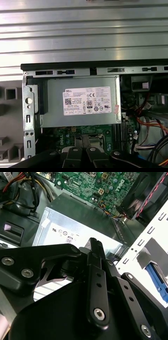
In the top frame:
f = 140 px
How wide do my fingers need to spread to hold the power supply @ (80, 104)? Answer: ~3.0 inches.
how long the power supply @ (80, 104) in real life Answer: ~4.6 inches.
Depth of the power supply @ (80, 104) from the viewer? Answer: ~8.8 inches.
